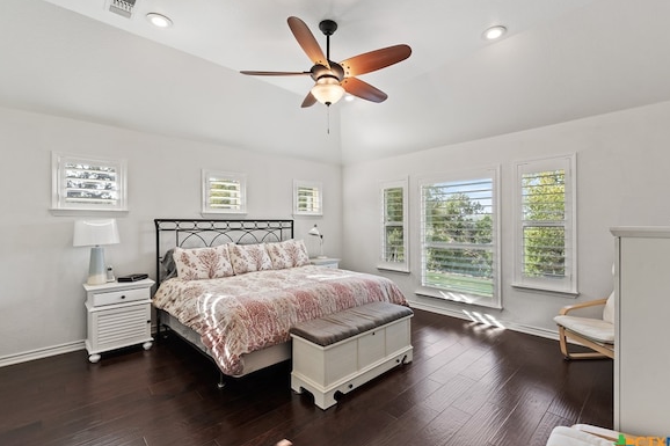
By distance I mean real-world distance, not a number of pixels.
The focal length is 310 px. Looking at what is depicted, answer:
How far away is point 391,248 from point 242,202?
8.77 feet

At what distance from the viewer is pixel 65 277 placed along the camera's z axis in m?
3.48

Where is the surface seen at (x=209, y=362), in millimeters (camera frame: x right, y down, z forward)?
(-1294, 1438, 3227)

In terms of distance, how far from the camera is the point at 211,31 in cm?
280

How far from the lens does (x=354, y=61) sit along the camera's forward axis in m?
2.39

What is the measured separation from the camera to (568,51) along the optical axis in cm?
285

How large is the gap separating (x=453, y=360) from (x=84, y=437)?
10.1ft

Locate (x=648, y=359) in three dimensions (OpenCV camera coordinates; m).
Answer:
(1.23, 0.53, 1.18)

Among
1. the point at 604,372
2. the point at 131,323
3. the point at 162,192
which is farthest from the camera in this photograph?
the point at 162,192

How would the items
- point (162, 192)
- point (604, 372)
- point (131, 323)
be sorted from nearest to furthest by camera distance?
1. point (604, 372)
2. point (131, 323)
3. point (162, 192)

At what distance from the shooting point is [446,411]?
7.54ft

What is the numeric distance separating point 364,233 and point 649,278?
4.85 meters

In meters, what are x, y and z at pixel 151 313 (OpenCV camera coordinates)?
(-2.29, 1.13, 3.92)

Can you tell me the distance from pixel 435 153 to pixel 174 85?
369cm

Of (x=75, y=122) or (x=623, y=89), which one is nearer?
(x=623, y=89)

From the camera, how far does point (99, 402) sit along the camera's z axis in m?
2.49

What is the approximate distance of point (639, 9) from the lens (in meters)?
2.37

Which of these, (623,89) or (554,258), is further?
(554,258)

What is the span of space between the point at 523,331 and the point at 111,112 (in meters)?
5.67

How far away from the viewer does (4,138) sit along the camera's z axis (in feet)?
10.5

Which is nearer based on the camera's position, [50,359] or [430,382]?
[430,382]

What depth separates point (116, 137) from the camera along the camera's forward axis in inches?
150

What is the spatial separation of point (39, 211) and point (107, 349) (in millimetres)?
1632
